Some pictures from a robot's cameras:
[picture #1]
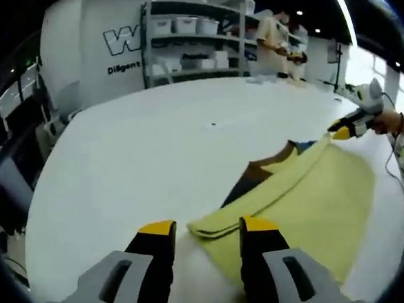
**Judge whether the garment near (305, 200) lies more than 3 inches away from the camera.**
yes

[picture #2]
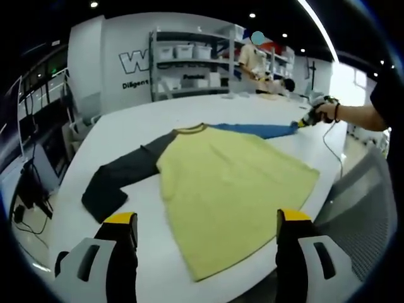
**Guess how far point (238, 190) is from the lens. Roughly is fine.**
Seen from the camera, point (238, 190) lies at a depth of 10 inches.

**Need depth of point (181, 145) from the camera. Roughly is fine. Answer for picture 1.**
Relative to the camera, point (181, 145) sits at a depth of 11 inches.

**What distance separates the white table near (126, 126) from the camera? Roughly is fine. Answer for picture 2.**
The distance between the lens and the white table near (126, 126) is 22 inches.

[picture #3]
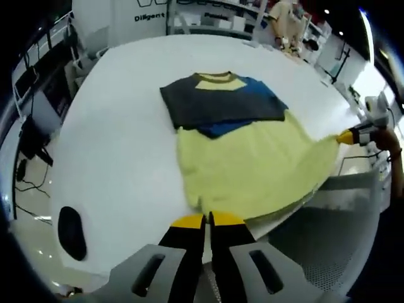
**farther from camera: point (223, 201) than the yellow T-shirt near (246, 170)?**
no

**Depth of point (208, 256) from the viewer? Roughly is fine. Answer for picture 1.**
From where the picture was taken, point (208, 256) is about 5 inches away.

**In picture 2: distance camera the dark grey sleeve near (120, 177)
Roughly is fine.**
From the lens, the dark grey sleeve near (120, 177) is about 11 inches away.

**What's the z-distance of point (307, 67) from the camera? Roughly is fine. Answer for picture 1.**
Point (307, 67) appears at a camera distance of 129 inches.

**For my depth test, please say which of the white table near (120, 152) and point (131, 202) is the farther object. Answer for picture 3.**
Looking at the white table near (120, 152) and point (131, 202), the one further back is the white table near (120, 152).

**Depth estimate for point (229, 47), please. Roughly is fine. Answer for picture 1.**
The distance between the lens and point (229, 47) is 94 inches.

